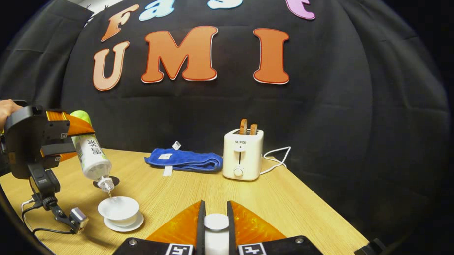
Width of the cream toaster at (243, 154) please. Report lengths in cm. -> The cream toaster at (243, 154) measures 12.4 centimetres across.
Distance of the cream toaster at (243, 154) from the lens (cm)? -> The camera sees the cream toaster at (243, 154) at a depth of 47.4 centimetres.
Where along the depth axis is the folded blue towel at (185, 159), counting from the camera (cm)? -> The folded blue towel at (185, 159) appears at a camera distance of 63.0 centimetres.
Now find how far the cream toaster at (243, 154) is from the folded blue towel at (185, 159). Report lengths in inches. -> The direct distance between the folded blue towel at (185, 159) and the cream toaster at (243, 154) works out to 10.4 inches.
